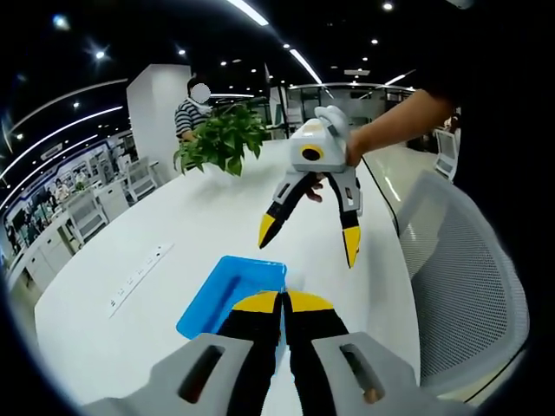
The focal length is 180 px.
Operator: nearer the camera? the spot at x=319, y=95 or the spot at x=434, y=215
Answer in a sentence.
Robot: Between the spot at x=319, y=95 and the spot at x=434, y=215, the one closer to the camera is the spot at x=434, y=215.
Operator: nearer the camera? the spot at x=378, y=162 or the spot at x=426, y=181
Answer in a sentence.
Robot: Between the spot at x=378, y=162 and the spot at x=426, y=181, the one closer to the camera is the spot at x=426, y=181.
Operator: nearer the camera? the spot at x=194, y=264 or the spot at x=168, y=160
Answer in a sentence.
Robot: Between the spot at x=194, y=264 and the spot at x=168, y=160, the one closer to the camera is the spot at x=194, y=264.
